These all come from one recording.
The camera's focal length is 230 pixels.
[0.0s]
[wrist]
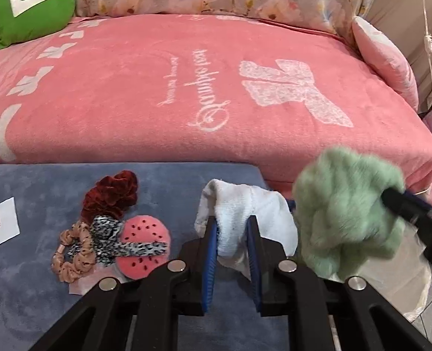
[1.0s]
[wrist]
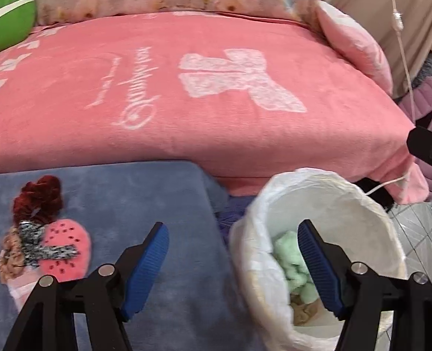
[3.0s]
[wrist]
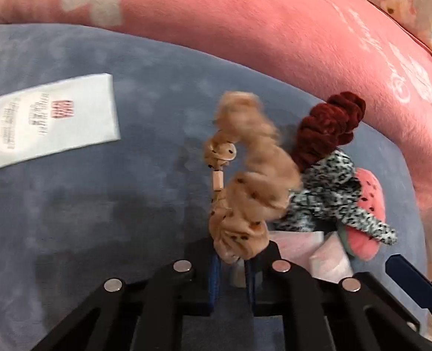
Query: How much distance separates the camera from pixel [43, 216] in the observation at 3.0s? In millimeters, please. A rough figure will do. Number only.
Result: 109
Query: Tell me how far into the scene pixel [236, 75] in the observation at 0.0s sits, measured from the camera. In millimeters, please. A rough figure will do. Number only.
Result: 427
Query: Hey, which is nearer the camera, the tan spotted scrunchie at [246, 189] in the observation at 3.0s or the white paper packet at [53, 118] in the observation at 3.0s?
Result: tan spotted scrunchie
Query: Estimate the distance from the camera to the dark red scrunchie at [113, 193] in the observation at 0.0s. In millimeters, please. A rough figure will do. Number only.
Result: 225
